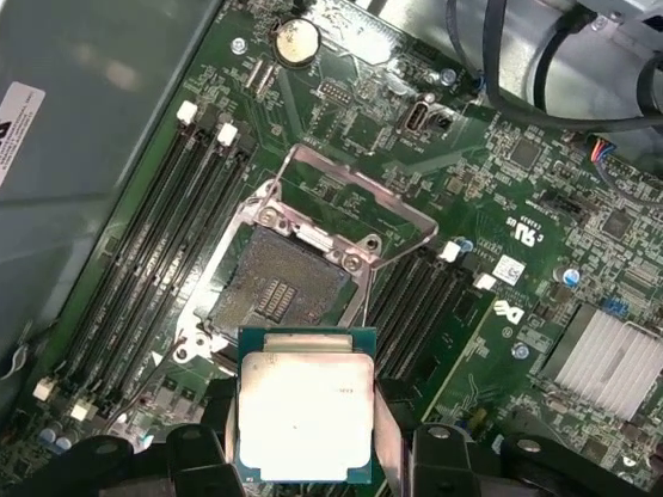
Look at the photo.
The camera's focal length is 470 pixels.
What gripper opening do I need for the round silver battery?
0.023 metres
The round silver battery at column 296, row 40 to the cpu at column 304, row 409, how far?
0.160 metres
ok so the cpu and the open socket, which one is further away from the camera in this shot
The open socket
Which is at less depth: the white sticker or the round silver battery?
The white sticker
